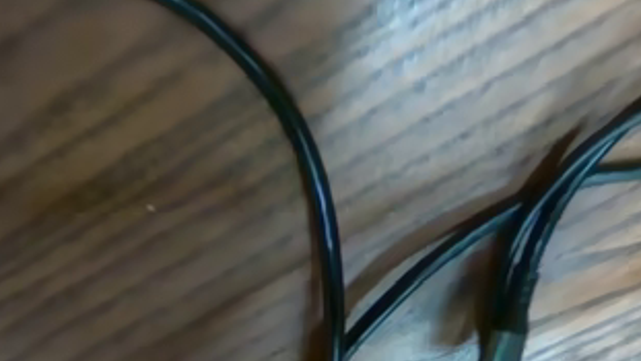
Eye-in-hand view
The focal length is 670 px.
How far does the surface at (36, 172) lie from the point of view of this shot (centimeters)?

15.8

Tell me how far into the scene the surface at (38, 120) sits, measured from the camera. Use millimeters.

155

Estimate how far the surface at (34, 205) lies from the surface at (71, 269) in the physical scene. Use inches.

0.7

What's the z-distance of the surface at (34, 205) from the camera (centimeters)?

16.0

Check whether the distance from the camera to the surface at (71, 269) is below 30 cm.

Yes

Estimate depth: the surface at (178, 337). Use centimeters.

17.0

